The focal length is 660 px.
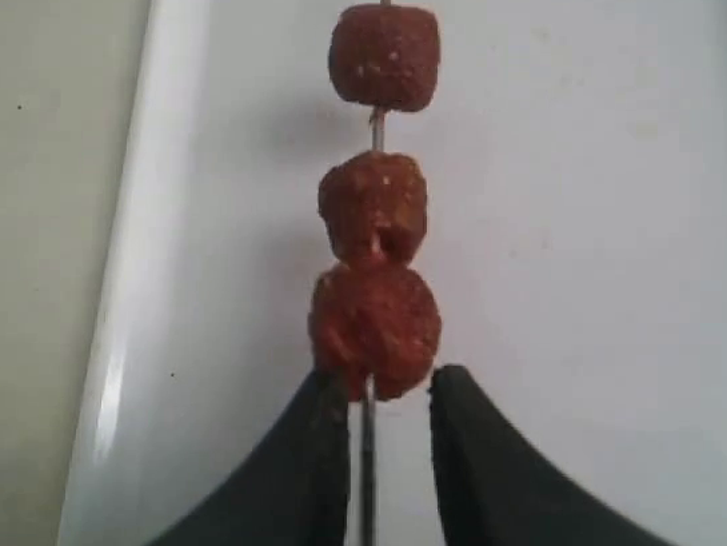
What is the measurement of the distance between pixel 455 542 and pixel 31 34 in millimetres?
263

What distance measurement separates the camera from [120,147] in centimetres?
22.7

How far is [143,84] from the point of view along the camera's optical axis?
216 mm

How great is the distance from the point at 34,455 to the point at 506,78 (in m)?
0.176

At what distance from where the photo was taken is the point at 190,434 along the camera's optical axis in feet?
0.591

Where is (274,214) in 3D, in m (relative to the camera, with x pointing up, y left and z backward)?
(0.017, 0.026, -0.188)

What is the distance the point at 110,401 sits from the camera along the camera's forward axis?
187mm

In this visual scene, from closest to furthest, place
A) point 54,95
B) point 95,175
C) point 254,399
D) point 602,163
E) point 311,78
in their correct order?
1. point 602,163
2. point 254,399
3. point 311,78
4. point 95,175
5. point 54,95

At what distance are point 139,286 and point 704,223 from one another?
0.494ft

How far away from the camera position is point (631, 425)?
136 mm

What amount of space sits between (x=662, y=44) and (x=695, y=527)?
10.6 centimetres

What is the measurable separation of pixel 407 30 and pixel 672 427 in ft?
0.310

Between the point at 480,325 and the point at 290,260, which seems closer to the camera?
the point at 480,325

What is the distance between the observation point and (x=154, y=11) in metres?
0.226

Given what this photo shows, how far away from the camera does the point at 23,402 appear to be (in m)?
0.213

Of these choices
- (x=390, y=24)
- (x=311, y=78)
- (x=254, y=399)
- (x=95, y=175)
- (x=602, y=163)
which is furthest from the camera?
(x=95, y=175)

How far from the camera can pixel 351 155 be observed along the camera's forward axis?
181 mm

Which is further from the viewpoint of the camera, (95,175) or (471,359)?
(95,175)

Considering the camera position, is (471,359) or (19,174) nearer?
(471,359)

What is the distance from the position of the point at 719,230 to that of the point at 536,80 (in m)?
0.057

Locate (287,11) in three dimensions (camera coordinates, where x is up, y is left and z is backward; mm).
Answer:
(84, 24, -208)

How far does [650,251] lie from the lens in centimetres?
14.2

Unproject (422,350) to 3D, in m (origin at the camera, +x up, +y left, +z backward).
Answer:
(-0.013, -0.010, -0.112)
